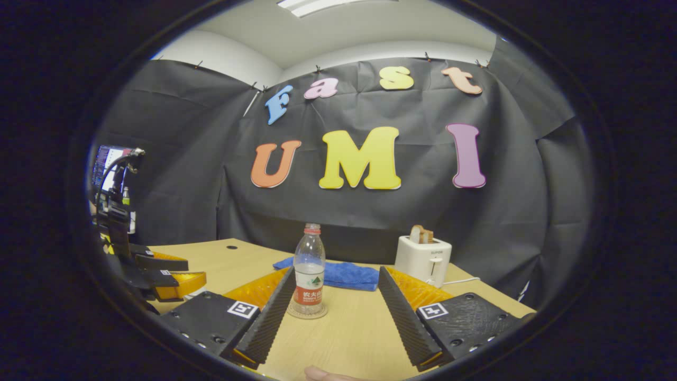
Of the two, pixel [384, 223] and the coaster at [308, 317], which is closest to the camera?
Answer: the coaster at [308, 317]
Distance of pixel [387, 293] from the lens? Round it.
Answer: about 11 cm
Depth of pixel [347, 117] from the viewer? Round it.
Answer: about 80 cm
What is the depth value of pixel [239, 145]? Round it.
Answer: about 110 cm
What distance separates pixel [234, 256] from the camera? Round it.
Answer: about 58 cm
